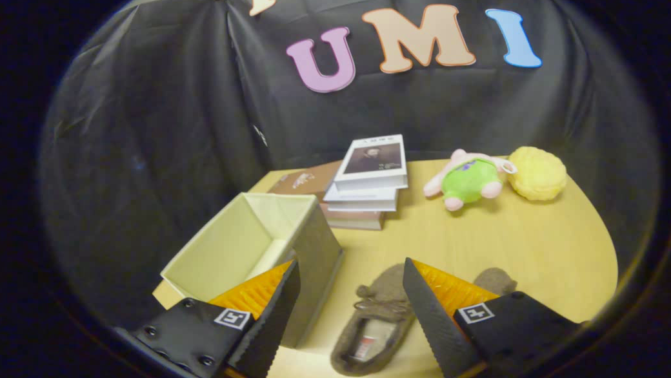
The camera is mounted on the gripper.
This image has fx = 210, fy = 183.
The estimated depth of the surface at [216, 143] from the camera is thirty-two inches.
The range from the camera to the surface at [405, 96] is twenty-eight inches.
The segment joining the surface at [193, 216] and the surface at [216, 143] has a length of fifteen inches.
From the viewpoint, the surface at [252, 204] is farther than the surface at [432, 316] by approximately fourteen inches.
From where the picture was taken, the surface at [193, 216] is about twenty-seven inches away.
